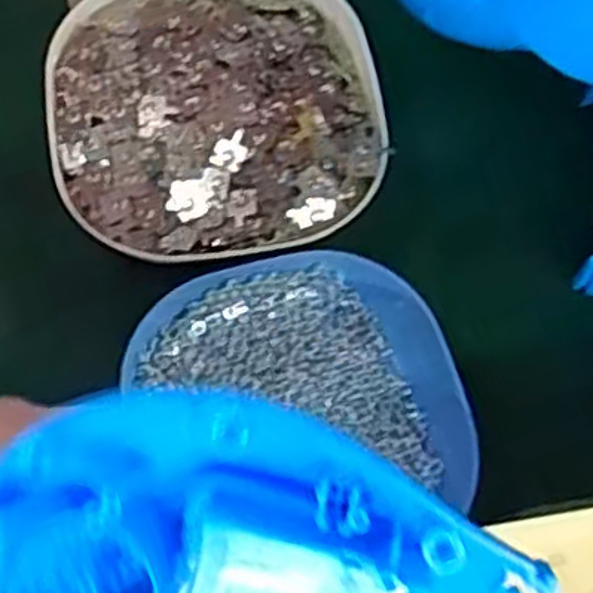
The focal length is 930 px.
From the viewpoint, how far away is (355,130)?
40.3 cm

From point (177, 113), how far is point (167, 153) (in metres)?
0.02

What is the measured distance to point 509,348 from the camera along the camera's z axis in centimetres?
41.7

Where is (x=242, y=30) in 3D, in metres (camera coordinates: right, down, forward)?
(-0.024, -0.119, 0.408)

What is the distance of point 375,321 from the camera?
0.39m

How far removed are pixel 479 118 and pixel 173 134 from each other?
163mm

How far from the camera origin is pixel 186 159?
0.39 metres

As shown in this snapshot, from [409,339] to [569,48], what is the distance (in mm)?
136

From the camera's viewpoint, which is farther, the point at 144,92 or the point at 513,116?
the point at 513,116

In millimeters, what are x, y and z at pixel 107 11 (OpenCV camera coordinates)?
(-88, -133, 418)

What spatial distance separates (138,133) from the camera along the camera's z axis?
395 mm

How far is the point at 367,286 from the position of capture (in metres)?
0.39

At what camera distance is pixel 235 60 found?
0.40 meters

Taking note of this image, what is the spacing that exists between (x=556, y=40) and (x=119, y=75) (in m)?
0.18

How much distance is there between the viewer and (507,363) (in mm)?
414

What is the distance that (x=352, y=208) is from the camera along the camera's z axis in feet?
1.28

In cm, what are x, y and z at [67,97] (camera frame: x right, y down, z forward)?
(-10.1, -8.8, 39.5)

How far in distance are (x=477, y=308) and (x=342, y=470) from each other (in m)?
0.20

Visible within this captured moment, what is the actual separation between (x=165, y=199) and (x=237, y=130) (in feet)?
0.14
